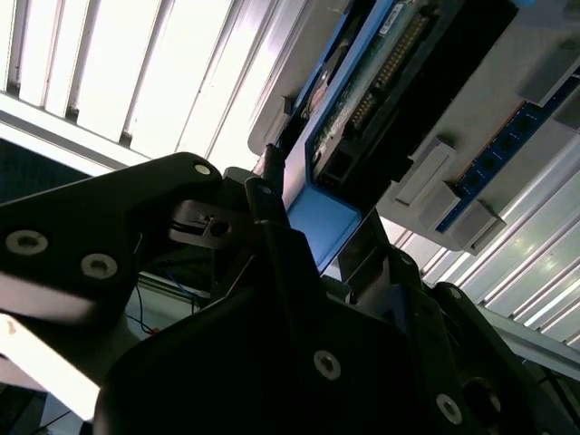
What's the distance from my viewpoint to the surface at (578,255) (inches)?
About 12.6 inches

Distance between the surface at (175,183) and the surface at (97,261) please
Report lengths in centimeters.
About 3.4 centimeters

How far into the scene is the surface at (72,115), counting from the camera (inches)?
About 10.3 inches

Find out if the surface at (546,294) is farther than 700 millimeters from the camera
No

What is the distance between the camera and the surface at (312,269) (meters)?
About 0.084 meters

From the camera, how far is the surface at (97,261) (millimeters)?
About 66 millimeters

